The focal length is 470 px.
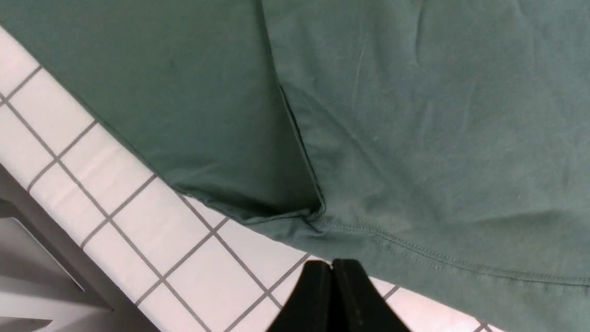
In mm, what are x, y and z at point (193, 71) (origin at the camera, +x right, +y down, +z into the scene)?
(-60, -56, 284)

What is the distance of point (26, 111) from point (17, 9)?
61 mm

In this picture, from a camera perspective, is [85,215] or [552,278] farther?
[85,215]

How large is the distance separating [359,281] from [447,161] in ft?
0.607

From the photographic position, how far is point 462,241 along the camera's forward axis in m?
0.265

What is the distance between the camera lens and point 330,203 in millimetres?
264

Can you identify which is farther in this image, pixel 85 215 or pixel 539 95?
pixel 85 215

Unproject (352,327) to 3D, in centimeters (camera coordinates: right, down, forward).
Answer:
(1.0, 2.8, 8.3)

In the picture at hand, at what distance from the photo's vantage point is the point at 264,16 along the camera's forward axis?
0.277 meters

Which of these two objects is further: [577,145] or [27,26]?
[27,26]

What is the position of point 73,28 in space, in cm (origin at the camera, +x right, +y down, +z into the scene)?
(-13.2, -8.2, 29.2)

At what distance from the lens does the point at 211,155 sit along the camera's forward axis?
0.282 meters

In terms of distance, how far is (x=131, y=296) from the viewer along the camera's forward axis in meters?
0.290

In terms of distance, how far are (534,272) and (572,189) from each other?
0.051 m

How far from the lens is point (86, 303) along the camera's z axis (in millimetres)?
480

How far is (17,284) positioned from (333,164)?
0.900ft

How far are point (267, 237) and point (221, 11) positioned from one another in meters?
0.134

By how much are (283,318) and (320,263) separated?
2.6cm

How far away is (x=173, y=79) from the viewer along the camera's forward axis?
28.5cm

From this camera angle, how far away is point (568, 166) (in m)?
0.261

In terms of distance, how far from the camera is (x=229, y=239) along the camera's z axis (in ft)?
0.927
